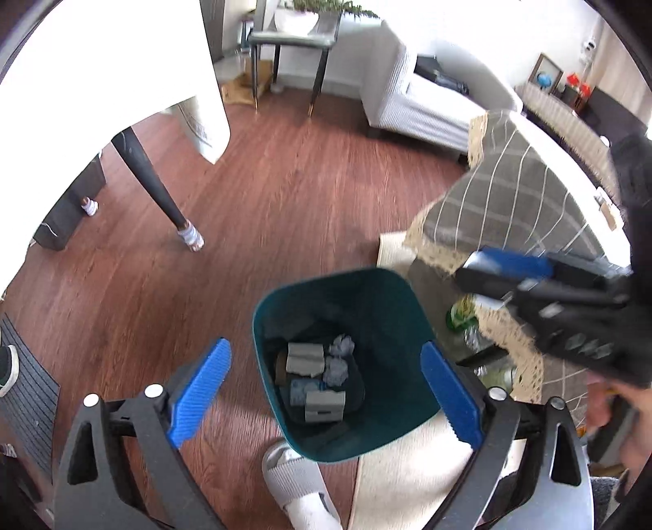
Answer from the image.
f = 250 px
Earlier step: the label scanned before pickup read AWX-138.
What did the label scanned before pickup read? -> AWX-138
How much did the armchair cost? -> Can't tell from the photo.
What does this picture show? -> A gripper with blue pads is held over a dark green bin with some small crumpled and boxy items inside, in a room with a reddish wood floor, a light armchair and a table with a grey checked cloth.
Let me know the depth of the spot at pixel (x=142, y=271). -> about 56.3 centimetres
